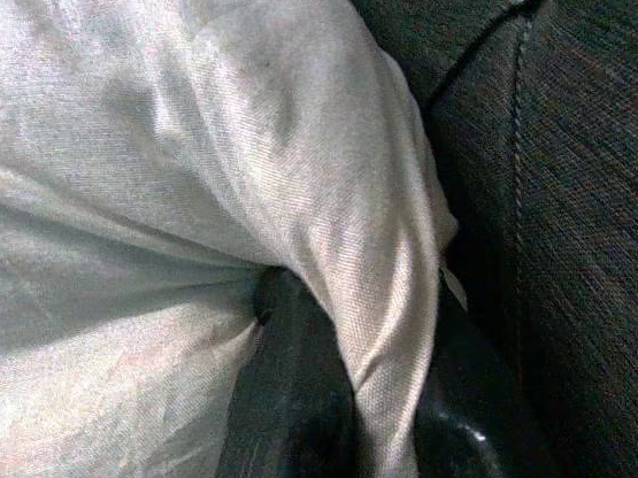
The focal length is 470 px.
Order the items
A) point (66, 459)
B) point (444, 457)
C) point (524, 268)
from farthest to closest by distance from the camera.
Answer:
point (524, 268) > point (66, 459) > point (444, 457)

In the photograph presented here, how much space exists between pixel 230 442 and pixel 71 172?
0.052m

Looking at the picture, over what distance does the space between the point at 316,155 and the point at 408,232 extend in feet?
0.054

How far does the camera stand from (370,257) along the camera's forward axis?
62 millimetres

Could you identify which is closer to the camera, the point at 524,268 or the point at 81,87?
the point at 81,87

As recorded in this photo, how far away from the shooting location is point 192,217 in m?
0.078

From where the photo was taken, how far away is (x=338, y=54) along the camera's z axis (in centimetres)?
7.0

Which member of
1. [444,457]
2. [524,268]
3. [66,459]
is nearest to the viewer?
[444,457]

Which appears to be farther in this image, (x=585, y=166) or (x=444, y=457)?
(x=585, y=166)

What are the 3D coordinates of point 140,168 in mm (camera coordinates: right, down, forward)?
(-29, -11, 76)

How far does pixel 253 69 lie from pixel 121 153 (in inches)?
1.03

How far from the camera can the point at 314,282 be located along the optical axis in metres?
0.066

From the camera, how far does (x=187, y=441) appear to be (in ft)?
0.260

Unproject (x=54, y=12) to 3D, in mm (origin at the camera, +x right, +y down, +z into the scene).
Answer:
(-44, -38, 79)

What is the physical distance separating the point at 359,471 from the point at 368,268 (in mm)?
27

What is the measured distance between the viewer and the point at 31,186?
0.271ft

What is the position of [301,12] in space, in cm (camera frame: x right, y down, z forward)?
(-0.3, -3.5, 7.3)

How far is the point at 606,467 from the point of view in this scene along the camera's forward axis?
0.097 meters

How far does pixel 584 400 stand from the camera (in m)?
0.100

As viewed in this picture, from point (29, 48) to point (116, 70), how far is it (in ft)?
0.056

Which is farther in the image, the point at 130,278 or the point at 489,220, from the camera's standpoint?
the point at 489,220

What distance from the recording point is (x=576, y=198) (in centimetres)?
9.8

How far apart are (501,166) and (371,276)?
0.070m
